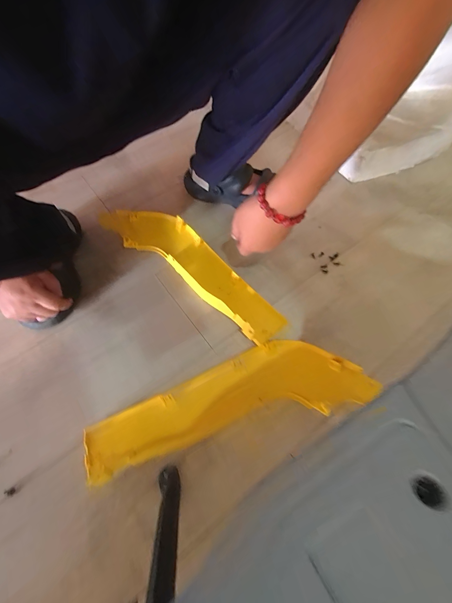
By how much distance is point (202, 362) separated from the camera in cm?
45.0

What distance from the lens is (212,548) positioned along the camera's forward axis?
33.4cm

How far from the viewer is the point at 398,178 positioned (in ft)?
2.159

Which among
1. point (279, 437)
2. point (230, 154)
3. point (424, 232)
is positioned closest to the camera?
point (279, 437)

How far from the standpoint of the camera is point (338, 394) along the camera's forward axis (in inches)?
15.16

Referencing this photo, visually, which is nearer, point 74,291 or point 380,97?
point 380,97

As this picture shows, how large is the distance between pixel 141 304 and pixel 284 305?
273 mm

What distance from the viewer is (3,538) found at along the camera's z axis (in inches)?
13.55

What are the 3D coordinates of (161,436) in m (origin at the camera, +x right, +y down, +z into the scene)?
(-0.094, 0.197, 0.388)

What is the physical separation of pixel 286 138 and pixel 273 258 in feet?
1.497

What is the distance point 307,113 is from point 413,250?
1.552ft

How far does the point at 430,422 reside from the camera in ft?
0.579

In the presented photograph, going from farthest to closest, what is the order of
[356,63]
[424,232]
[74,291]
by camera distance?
[424,232] → [74,291] → [356,63]

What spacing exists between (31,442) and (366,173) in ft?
2.804

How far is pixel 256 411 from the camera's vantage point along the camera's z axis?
41.4 cm

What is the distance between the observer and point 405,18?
203mm

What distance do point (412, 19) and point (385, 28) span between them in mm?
18

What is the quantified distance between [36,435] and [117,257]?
34.3 cm

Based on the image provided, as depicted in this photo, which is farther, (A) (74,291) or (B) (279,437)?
(A) (74,291)

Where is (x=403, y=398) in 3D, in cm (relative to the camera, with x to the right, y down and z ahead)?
(12.6, 6.9, 18.9)

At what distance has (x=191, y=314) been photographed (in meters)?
0.501

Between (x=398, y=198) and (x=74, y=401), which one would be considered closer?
(x=74, y=401)

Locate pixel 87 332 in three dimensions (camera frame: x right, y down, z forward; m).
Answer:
(-0.257, 0.058, 0.491)
